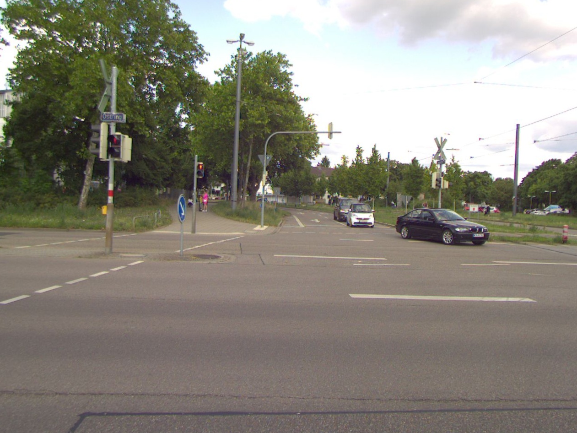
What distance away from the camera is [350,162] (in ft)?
168

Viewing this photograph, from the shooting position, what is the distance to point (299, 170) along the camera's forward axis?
69805 millimetres

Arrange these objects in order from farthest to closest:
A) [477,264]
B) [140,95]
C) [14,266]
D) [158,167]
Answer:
[158,167], [140,95], [477,264], [14,266]

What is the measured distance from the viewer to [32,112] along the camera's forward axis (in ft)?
91.0

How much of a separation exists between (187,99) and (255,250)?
1630cm

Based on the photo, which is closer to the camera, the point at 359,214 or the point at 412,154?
the point at 359,214

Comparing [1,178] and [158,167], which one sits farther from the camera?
[158,167]

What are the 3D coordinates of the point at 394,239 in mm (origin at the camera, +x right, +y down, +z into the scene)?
(4160, 848, 18123)

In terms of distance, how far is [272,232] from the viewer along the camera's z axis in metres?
20.0

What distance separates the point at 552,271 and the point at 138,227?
14664 millimetres

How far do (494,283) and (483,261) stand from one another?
3.43 metres

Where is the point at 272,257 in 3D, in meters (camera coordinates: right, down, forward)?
(-0.40, 0.92, 10.69)

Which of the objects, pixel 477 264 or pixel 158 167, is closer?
pixel 477 264

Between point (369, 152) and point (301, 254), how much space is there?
33852 mm

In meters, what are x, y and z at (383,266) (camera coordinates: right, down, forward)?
(2.06, 1.05, 10.05)

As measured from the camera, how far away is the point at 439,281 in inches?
329

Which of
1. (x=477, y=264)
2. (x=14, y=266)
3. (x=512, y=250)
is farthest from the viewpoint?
(x=512, y=250)

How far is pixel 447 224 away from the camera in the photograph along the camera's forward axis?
59.4 ft

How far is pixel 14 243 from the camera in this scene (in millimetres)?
11345

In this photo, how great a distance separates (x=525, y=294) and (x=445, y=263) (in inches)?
135

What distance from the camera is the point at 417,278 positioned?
28.4 ft

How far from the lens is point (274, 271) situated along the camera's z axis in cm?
874

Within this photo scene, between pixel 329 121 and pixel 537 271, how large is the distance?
16988 millimetres
